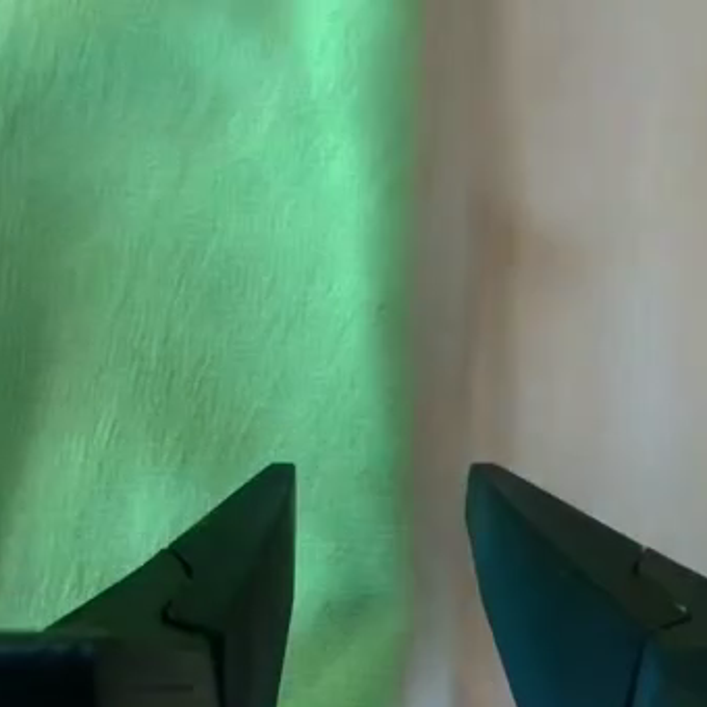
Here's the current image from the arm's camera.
Along its own axes, the gripper should go toward the green cloth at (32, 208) by 6.9 cm left and 4.2 cm up.
Along the gripper's pointing direction, the green cloth lies ahead of the fingertips by 3.7 cm.
